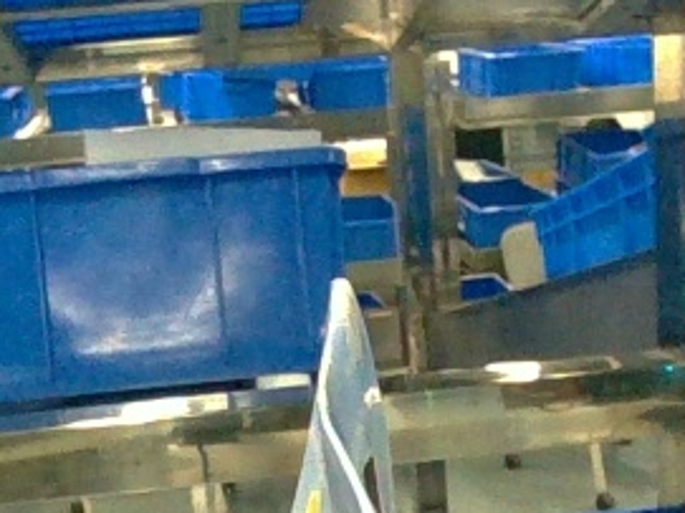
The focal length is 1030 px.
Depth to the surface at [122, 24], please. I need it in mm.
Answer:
1088
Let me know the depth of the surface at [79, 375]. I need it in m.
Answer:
0.770
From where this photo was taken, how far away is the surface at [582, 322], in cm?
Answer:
73.8
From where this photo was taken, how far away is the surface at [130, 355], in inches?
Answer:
30.6
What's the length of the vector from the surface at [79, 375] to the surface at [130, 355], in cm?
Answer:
4.2
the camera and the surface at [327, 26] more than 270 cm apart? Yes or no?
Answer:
No
